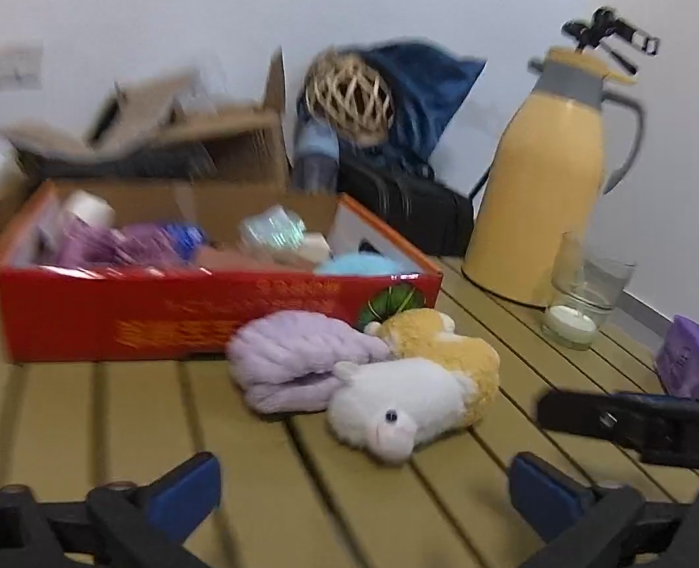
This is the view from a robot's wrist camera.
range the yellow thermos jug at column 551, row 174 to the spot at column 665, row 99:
1491 mm.
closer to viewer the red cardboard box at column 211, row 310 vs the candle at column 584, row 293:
The red cardboard box.
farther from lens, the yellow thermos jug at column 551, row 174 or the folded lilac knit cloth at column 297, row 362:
The yellow thermos jug.
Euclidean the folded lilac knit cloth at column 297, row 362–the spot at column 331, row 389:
31 mm.
